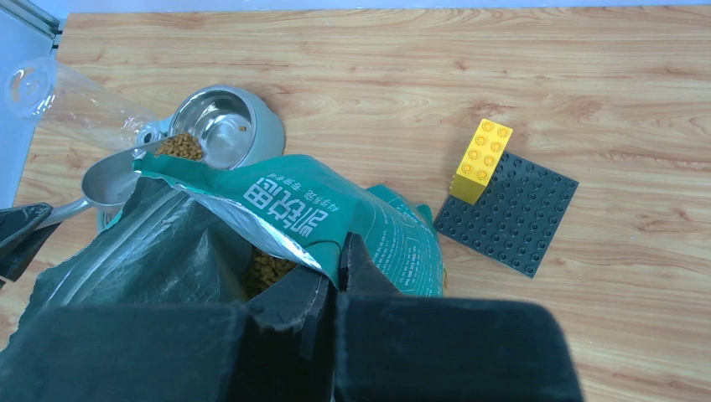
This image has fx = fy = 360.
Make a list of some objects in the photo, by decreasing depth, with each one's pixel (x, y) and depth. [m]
- black building block baseplate: [515, 220]; 0.430 m
- yellow toy block: [478, 164]; 0.353 m
- clear plastic bottle: [45, 92]; 0.342 m

